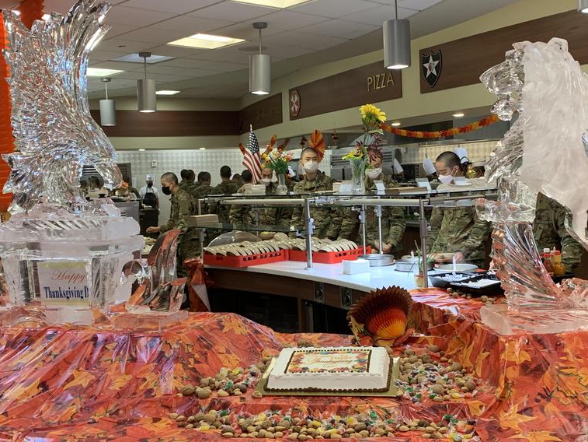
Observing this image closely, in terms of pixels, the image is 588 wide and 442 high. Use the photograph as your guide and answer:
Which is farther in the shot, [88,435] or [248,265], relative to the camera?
[248,265]

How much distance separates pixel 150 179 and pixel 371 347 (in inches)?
526

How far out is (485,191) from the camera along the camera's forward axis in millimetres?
3986

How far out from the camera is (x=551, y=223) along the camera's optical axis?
164 inches

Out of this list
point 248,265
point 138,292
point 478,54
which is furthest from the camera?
point 478,54

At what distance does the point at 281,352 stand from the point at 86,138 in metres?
1.14

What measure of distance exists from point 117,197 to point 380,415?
9.56 meters

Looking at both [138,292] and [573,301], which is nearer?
[573,301]

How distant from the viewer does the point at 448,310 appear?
240 centimetres

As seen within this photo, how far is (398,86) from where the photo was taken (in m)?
8.28

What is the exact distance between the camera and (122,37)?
24.2ft

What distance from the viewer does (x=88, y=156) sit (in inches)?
104

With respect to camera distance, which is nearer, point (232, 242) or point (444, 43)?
point (232, 242)

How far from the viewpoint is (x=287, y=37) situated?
25.3 ft

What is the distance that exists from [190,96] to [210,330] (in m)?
12.3

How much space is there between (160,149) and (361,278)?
11.5m

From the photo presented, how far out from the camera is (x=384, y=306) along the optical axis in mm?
2411

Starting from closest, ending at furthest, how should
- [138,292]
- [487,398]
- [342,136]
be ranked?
[487,398] < [138,292] < [342,136]

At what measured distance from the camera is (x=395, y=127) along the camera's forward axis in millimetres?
9281

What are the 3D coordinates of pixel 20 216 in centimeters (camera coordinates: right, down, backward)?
(-108, -2, -263)

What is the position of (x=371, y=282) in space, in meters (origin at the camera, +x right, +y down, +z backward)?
(0.44, 0.35, -3.75)

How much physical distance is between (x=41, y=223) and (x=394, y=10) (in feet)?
15.8

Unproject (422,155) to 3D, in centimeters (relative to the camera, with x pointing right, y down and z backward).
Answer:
(192, -98, -982)
